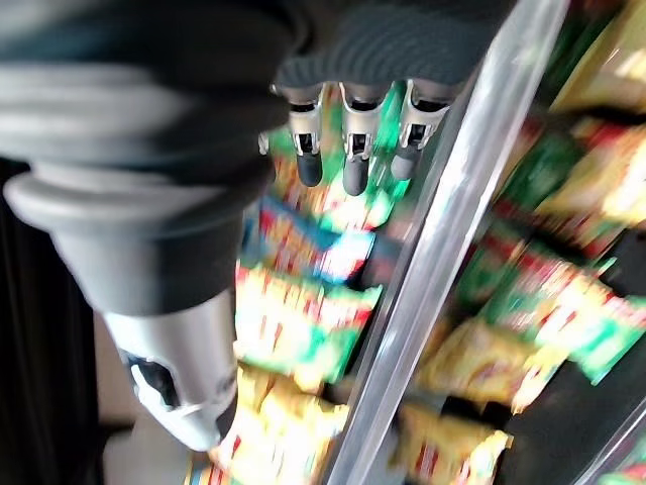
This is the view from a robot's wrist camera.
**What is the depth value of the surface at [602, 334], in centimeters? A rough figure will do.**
Approx. 46 cm.

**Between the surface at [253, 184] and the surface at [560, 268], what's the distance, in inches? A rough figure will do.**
Approx. 21 in.

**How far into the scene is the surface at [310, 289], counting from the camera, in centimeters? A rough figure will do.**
Approx. 48 cm.

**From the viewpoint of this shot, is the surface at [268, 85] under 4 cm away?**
No.

